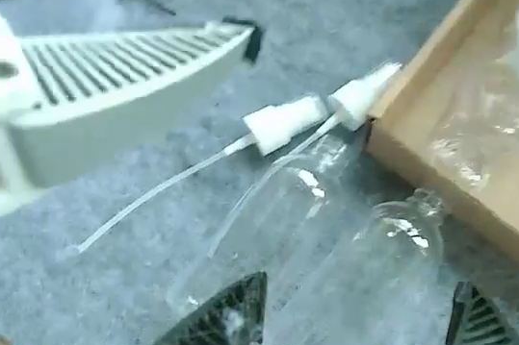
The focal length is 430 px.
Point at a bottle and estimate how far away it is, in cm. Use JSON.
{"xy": [343, 309], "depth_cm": 21.6}
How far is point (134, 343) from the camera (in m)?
0.22
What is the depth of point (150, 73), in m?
0.09
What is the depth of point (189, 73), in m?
0.10
